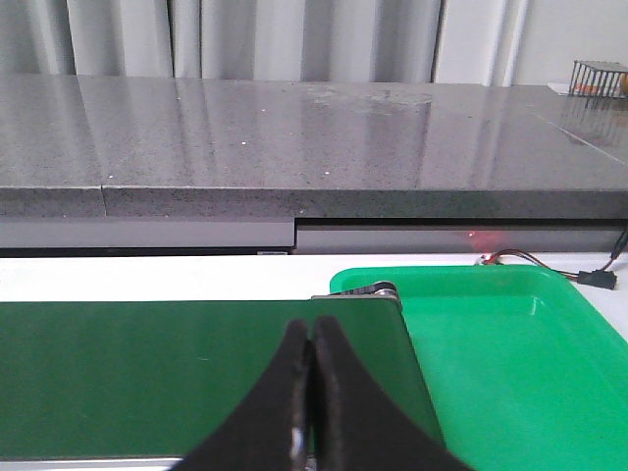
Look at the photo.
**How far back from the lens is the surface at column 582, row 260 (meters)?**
It's 0.615 meters away.

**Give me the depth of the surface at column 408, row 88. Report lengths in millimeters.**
I'd estimate 1072 millimeters.

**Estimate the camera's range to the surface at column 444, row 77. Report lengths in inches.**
Maybe 44.6 inches.

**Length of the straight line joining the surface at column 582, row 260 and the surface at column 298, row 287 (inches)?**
They're about 14.3 inches apart.

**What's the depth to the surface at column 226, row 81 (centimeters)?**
I'd say 106.2 centimeters.

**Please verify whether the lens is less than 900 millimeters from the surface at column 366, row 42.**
no

